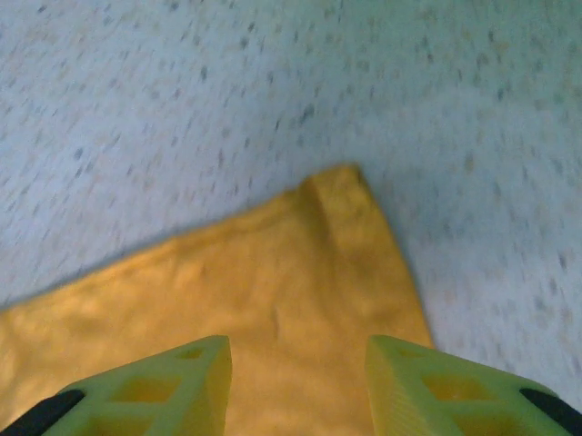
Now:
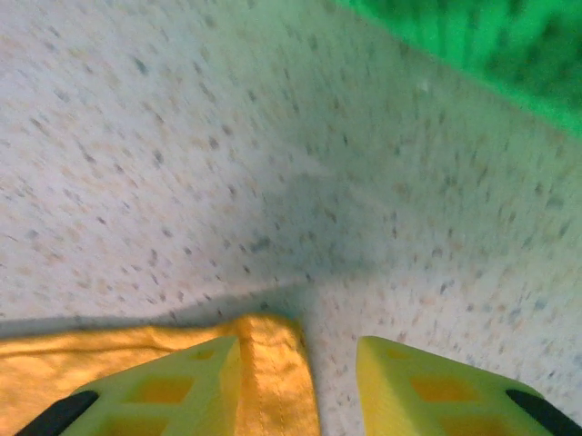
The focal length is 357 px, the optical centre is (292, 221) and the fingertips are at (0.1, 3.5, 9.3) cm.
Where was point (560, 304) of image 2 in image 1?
out of view
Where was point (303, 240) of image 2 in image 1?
[343, 96]
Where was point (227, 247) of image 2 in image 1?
[278, 127]
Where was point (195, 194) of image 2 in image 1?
[240, 92]
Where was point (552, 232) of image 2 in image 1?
out of view
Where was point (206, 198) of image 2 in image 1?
[251, 91]
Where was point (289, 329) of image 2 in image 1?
[347, 171]
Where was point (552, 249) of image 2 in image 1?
out of view
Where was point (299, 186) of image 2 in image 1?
[327, 49]
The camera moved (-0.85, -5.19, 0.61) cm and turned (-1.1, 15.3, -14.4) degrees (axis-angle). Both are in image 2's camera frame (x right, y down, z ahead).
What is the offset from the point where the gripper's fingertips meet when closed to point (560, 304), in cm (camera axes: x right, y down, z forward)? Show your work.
In image 1: out of view, so can't triangulate
Depth by eye: about 12.1 cm
Right of the camera = (x - centre x) * depth / focal length = (560 - 292) * 12.1 / 357 = 9.1 cm
Down from the camera = (y - centre y) * depth / focal length = (304 - 221) * 12.1 / 357 = 2.8 cm
Offset = (right, down, depth) - fingertips = (9.1, 2.8, 12.1) - (0.1, 3.5, 9.3) = (9.0, -0.7, 2.8) cm
Would the fingertips close on that exact spot? no
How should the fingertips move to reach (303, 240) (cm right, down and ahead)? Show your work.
In image 1: (343, 96)
Lens distortion: small
Corrected for the turn = (343, 96) rotated by (1.1, -15.3, 14.4) degrees = (278, 95)
Parallax in y = 95 - 240 = -145 px
Pixels from centre = 95 - 221 = -126 px
Depth = (focal length * move down - pixels from centre * move ahead) / parallax = (357 * (-5.19) - (-126) * 0.61) / (-145) = (-1852.83 - (-76.86)) / (-145) = -1775.97 / (-145) = 12.2 cm
Right of the camera = (x - centre x) * depth / focal length = (303 - 292) * 12.2 / 357 = 0.4 cm
Down from the camera = (y - centre y) * depth / focal length = (240 - 221) * 12.2 / 357 = 0.6 cm
Offset = (right, down, depth) - fingertips = (0.4, 0.6, 12.2) - (0.1, 3.5, 9.3) = (0.3, -2.9, 2.9) cm
Would the fingertips close on that exact spot? no
